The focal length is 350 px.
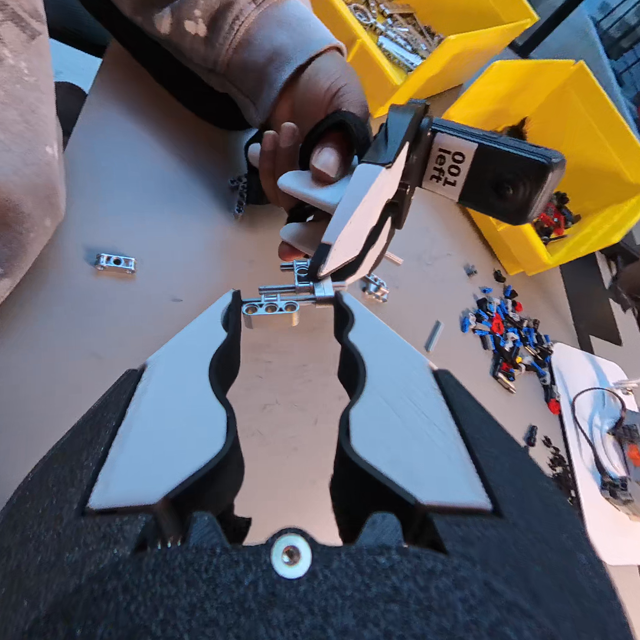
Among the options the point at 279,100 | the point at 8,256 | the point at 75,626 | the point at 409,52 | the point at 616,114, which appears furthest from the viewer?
the point at 616,114

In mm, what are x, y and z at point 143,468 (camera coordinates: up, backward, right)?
(-29, -65, -35)

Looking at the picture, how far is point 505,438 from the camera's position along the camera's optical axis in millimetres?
78

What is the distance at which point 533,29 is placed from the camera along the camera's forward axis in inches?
126.19

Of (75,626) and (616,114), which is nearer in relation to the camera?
(75,626)

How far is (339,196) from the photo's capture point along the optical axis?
0.181 m

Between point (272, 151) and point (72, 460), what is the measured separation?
218 millimetres

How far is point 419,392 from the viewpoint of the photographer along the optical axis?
0.292ft

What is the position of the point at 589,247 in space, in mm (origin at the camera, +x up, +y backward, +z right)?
(72, -384, 270)

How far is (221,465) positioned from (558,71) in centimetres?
66.6

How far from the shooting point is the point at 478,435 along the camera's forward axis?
3.09 inches

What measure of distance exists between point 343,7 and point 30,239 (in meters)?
0.372

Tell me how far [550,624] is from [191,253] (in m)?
0.248

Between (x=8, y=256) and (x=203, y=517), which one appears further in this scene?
(x=8, y=256)

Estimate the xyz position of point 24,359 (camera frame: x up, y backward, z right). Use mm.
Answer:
(-21, -174, -159)

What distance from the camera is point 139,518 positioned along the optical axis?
0.057 metres

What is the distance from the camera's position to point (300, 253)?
21.3 centimetres

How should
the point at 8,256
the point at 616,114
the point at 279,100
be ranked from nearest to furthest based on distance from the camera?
1. the point at 8,256
2. the point at 279,100
3. the point at 616,114

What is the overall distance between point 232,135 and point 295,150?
109 millimetres

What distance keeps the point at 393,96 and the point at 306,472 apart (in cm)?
38.2

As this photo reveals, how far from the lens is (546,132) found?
1.923ft

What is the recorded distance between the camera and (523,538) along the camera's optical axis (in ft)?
0.196
